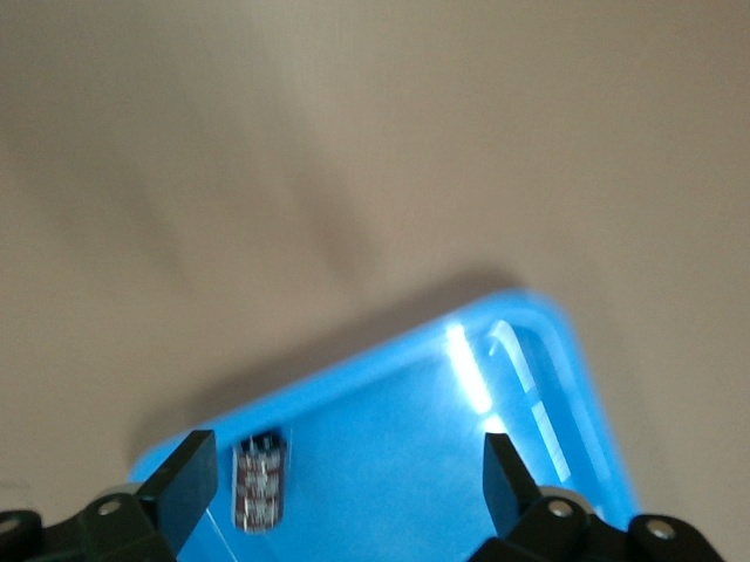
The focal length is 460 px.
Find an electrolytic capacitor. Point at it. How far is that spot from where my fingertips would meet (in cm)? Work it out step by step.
Where the fingertips would meet: pixel (350, 457), depth ≈ 16.4 cm
Electrolytic capacitor: pixel (259, 480), depth ≈ 24.5 cm
Ahead = object depth - fingertip depth = 24.5 - 16.4 = 8.1 cm
Right of the fingertips ≈ -5.4 cm
Down from the fingertips ≈ 4.3 cm
Total distance = sqrt(ahead^2 + right^2 + down^2) = sqrt(8.1^2 + (-5.4)^2 + 4.3^2) = 10.6 cm
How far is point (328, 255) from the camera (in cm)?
26.0
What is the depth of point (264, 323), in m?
0.26
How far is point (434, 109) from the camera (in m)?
0.25
